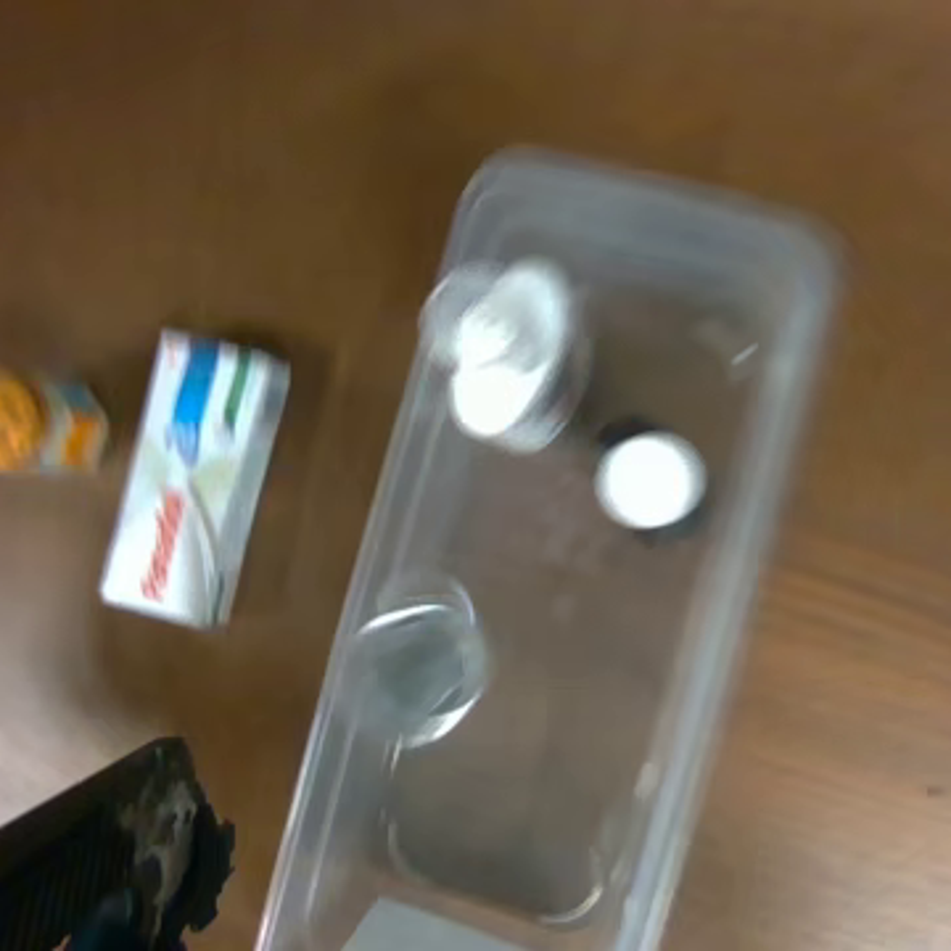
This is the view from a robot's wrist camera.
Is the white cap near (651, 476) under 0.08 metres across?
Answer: yep
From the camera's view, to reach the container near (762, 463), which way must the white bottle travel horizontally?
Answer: right
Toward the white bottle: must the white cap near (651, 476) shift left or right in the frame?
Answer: left
